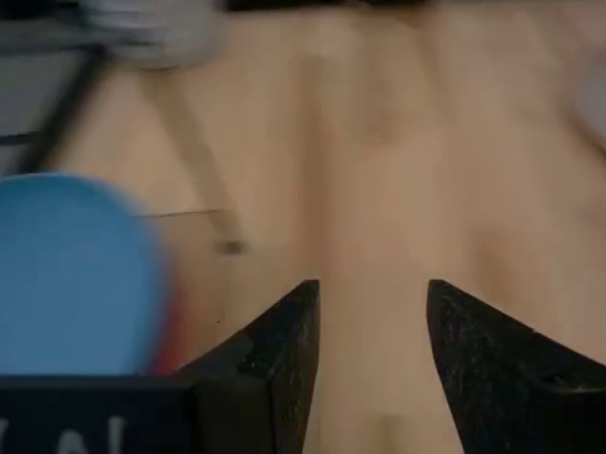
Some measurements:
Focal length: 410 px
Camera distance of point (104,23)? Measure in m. 0.490 metres.
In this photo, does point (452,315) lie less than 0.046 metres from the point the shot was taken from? No.
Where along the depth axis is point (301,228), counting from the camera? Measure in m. 0.333 metres.
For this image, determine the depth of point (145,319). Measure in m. 0.195 metres.
